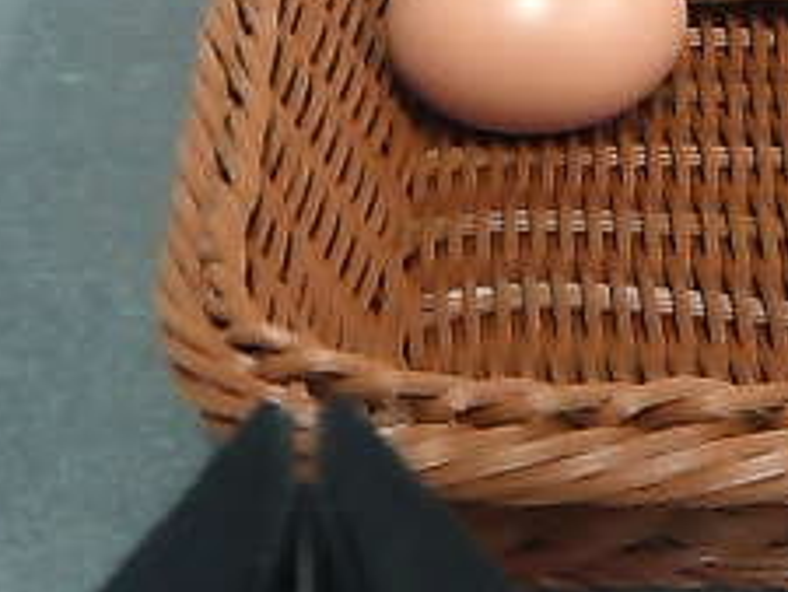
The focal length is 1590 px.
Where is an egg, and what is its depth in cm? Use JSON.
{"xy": [534, 26], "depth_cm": 30.3}
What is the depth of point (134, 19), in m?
0.394
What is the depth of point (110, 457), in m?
0.275
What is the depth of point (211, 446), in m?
0.276
